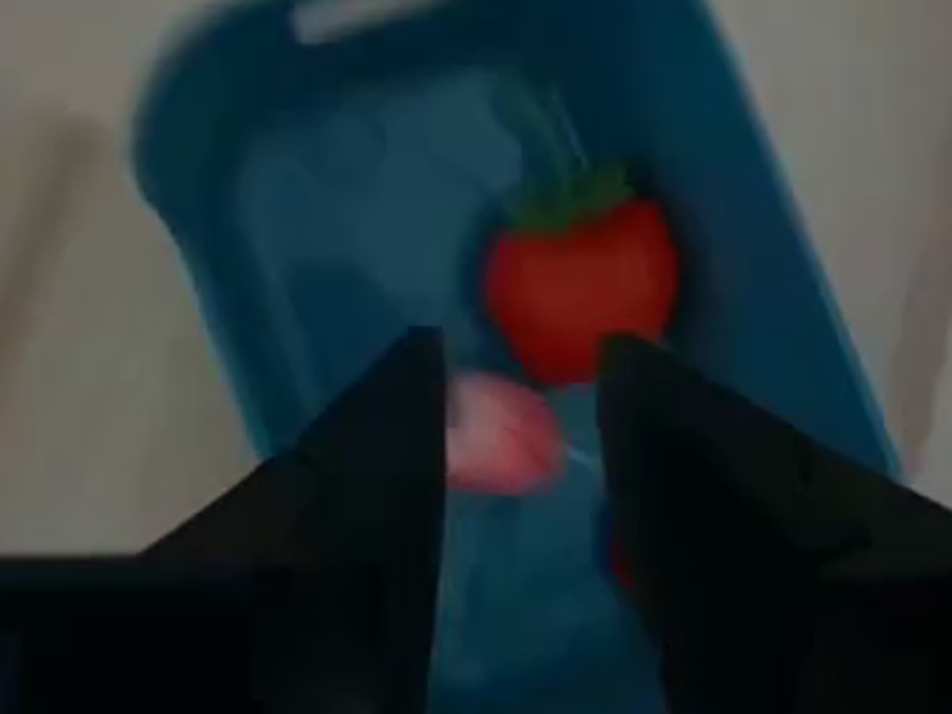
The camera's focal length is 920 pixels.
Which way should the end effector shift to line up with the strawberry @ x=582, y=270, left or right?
right
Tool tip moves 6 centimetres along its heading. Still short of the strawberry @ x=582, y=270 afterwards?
Yes
